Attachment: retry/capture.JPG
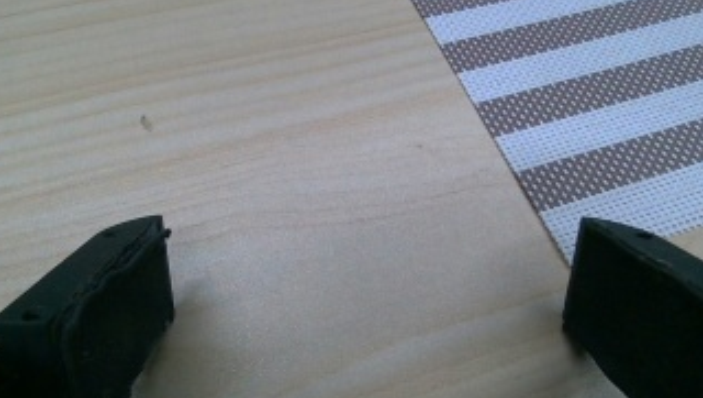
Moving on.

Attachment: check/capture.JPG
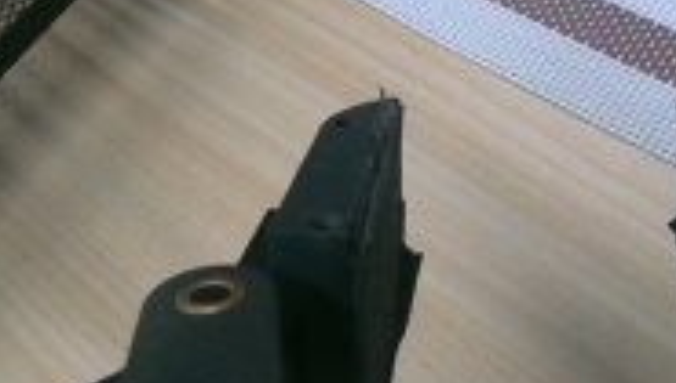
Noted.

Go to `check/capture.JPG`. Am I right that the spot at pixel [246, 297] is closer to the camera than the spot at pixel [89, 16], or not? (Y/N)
Y
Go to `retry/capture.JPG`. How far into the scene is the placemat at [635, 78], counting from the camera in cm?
Around 13.7 centimeters.
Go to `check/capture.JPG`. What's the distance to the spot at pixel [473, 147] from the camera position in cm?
I'd say 15.5 centimeters.
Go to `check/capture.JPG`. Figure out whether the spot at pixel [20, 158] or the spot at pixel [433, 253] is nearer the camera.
The spot at pixel [433, 253], I think.
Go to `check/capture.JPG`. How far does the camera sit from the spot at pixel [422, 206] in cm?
It's 15.4 centimeters away.
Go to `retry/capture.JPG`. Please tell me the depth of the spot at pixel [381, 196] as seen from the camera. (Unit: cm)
Looks like 11.5 centimeters.
